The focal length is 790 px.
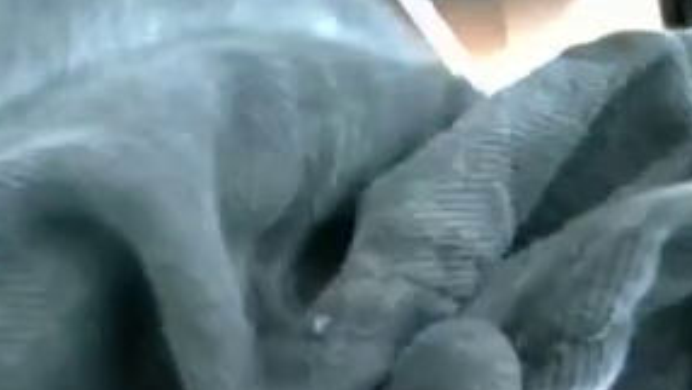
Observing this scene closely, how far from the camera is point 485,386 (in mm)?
71

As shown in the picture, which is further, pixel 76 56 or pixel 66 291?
pixel 76 56

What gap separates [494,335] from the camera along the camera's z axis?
0.076m

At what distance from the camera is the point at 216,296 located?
0.259ft

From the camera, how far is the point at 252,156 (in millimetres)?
91

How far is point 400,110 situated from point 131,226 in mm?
38

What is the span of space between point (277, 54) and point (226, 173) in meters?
0.018

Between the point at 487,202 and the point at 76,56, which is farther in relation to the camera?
the point at 76,56

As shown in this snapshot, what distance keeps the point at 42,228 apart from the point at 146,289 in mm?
12

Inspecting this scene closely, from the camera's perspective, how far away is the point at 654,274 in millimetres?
79

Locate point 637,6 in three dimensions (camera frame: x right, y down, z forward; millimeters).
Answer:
(146, -93, 404)

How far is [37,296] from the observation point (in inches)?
3.18

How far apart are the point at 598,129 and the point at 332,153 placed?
1.23 inches

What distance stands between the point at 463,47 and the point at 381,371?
0.862 feet

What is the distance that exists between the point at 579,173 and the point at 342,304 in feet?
0.107

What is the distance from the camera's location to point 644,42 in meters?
0.093

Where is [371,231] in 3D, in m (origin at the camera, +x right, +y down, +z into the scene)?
(0.003, 0.004, 0.086)

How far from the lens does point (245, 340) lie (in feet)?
0.262

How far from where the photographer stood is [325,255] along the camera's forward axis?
0.094 metres

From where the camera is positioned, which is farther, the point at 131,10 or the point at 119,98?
the point at 131,10

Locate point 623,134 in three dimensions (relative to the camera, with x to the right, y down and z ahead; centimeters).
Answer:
(3.2, -0.7, 9.3)
